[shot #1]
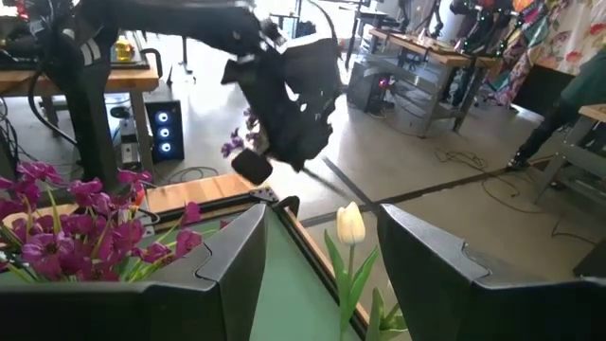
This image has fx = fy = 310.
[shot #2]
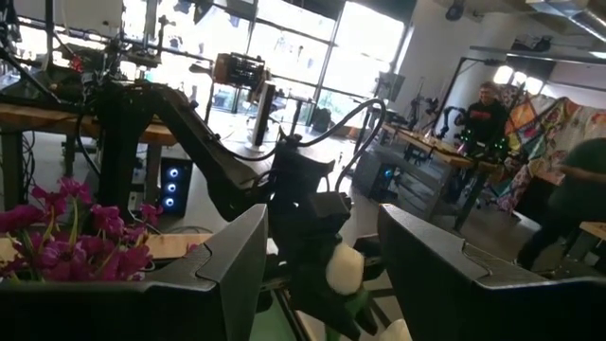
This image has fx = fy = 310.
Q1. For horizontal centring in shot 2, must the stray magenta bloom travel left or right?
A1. right

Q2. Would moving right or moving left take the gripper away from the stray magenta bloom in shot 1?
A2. right

